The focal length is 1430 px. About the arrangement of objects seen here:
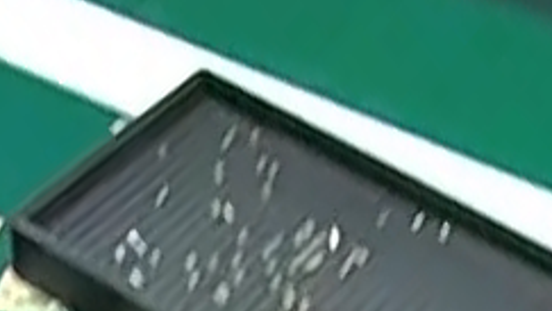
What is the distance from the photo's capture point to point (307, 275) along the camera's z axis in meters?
0.401

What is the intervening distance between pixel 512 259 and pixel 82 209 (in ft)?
0.406

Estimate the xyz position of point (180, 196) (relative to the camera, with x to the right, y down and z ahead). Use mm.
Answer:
(-28, 12, 419)

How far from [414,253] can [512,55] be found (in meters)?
1.177

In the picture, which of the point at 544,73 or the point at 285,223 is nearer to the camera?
the point at 285,223

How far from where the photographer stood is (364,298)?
39.7 centimetres

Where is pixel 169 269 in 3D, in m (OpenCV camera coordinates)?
(-0.030, 0.032, 0.400)

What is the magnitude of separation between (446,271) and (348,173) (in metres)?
0.044

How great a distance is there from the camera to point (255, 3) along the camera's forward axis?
4.582 ft

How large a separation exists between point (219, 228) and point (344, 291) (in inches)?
1.65

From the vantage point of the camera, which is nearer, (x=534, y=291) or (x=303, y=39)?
(x=534, y=291)

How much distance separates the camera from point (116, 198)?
414mm

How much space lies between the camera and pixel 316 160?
43.2cm

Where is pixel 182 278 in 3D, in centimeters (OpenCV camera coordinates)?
(-2.6, 3.4, 39.8)

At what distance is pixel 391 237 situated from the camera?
415mm

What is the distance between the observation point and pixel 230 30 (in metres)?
1.392

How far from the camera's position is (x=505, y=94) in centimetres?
158.0

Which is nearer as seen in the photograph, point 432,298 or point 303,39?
point 432,298

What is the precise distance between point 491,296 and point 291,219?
62 millimetres

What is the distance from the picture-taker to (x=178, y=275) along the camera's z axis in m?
0.398
